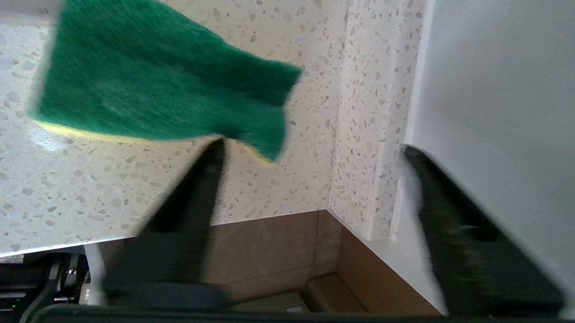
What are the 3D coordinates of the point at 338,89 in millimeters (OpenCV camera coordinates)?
(31, -45, 176)

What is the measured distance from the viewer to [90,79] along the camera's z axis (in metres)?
0.108

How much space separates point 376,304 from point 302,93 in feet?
3.732

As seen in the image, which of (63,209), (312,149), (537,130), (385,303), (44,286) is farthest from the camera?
(385,303)

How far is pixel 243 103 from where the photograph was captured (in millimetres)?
144

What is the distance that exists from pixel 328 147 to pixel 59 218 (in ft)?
0.484

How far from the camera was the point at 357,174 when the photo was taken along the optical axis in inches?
6.56

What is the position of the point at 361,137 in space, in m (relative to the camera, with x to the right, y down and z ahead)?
(0.041, -0.014, 0.162)

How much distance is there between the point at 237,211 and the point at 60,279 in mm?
873

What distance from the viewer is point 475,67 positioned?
13.2 centimetres

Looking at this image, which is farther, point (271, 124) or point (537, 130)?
point (271, 124)

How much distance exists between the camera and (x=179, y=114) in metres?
0.124

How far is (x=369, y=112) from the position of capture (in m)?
0.155

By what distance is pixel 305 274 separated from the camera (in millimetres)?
1281

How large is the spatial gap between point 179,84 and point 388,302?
1128mm

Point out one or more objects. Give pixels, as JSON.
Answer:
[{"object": "sponge", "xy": [157, 80]}]

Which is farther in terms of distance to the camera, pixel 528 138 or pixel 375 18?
pixel 375 18

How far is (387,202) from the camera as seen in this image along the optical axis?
0.159 meters
